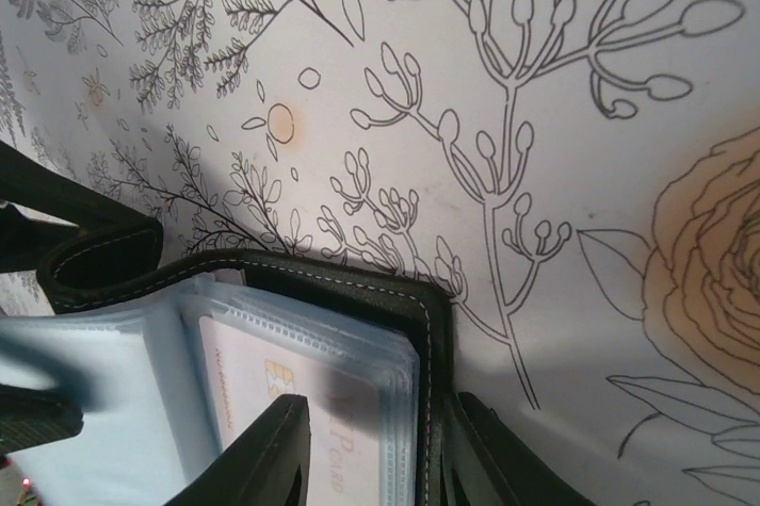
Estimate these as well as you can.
With respect to the wallet at (93, 260), does a leftward slide of the gripper in the camera image move it away from it or toward it? toward it
If the gripper pushed the wallet at (93, 260) sideways away from itself, which way would the wallet at (93, 260) slide, right or left, from the camera's view? left
If objects were handed over in order from the top of the image to the bottom, which of the card at (259, 372) or the wallet at (93, 260) would be handed over first? the wallet
Moving your eyes downward from the top of the picture, which do you hit first: the card at (259, 372) or the wallet at (93, 260)? the wallet
